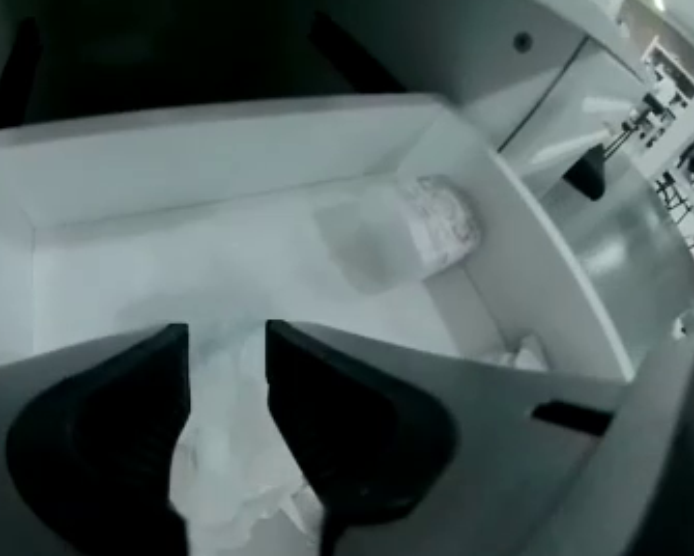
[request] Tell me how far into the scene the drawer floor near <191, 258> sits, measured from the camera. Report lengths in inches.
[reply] Depth: 6.9 in.
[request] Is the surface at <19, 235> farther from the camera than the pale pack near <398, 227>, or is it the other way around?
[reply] That's the pale pack near <398, 227>.
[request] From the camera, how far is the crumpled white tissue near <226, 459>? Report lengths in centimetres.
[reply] I'd estimate 15.3 cm.
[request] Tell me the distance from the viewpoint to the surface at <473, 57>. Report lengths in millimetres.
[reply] It's 217 mm away.
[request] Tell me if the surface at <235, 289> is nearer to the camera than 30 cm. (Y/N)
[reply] Y.
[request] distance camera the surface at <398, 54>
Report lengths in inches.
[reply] 10.3 in, roughly.
